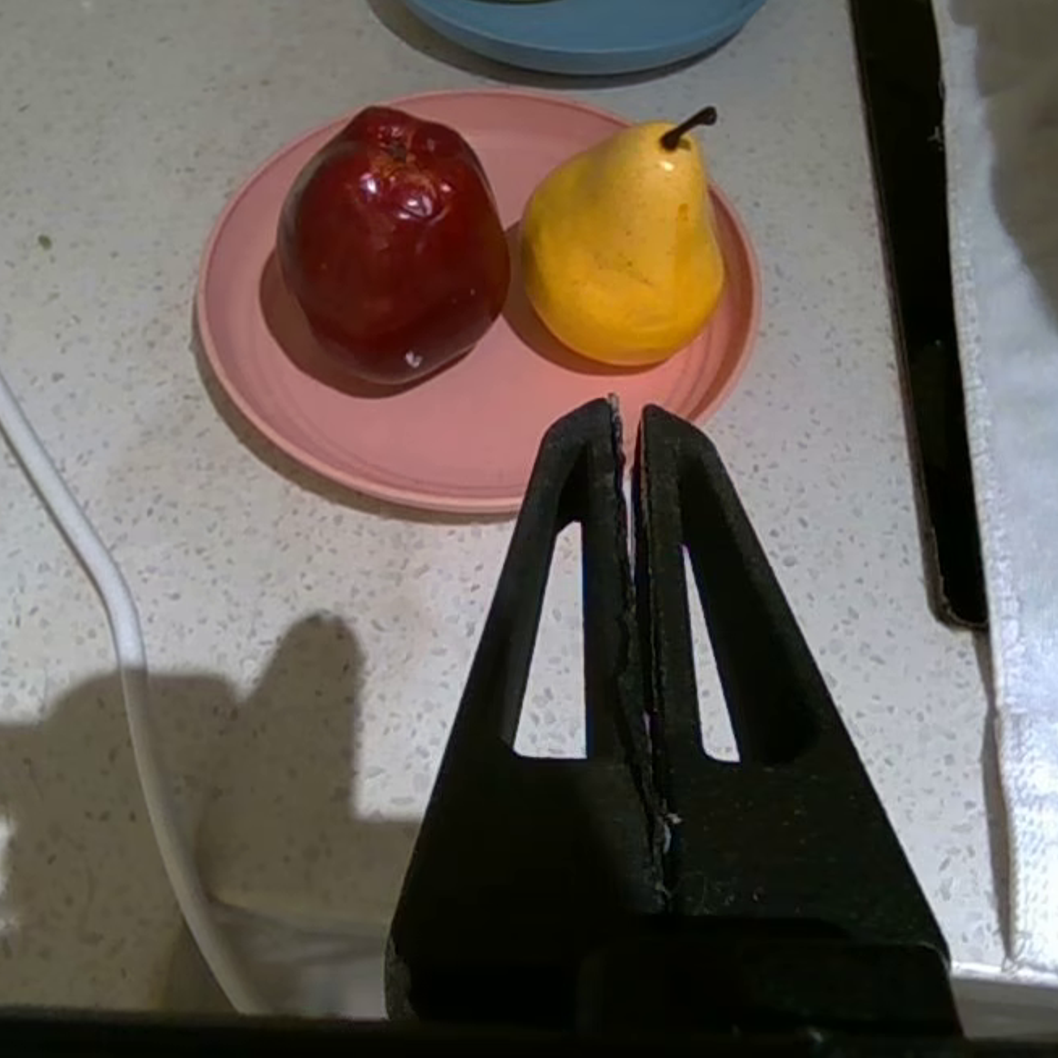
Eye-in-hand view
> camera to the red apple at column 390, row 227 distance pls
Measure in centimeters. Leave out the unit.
31.3
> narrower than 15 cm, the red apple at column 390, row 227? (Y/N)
Y
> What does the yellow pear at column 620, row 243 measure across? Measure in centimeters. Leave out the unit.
6.4
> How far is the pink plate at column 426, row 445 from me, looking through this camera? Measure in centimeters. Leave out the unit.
36.2
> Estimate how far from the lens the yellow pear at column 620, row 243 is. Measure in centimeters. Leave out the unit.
33.5
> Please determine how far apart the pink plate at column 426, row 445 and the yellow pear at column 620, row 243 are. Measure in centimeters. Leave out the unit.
9.4
